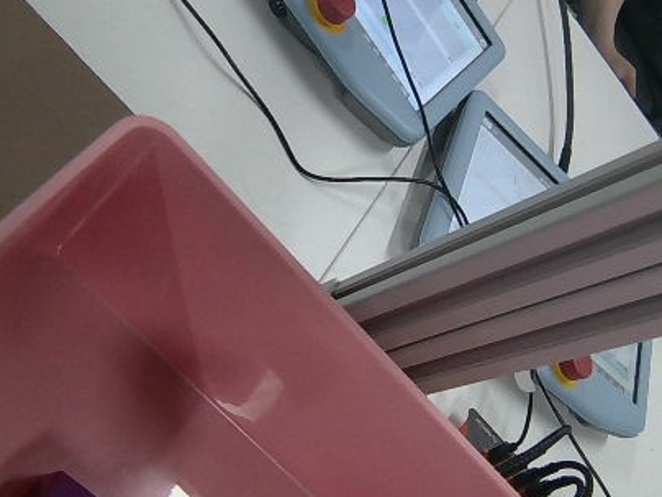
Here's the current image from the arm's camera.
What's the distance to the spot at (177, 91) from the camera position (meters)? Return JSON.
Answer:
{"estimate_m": 0.532}
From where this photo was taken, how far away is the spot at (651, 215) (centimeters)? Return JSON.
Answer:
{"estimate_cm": 24.7}
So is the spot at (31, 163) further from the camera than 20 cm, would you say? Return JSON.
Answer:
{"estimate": true}
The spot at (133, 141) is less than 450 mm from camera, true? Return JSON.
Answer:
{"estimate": true}
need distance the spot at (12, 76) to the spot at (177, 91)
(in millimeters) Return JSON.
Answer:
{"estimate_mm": 200}
